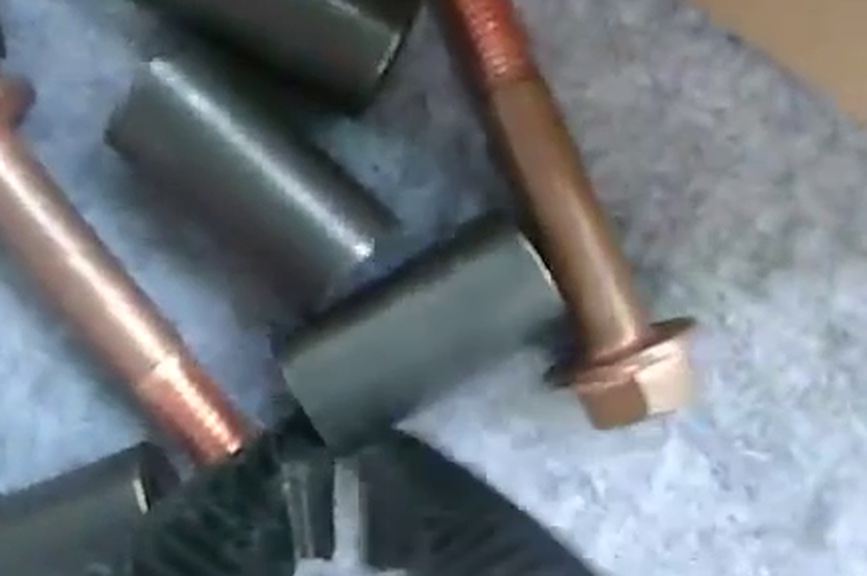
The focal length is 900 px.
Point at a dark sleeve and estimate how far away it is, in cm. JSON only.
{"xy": [423, 327], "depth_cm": 11.0}
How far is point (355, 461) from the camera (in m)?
0.114
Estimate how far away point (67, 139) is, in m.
0.122
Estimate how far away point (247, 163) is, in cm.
10.8
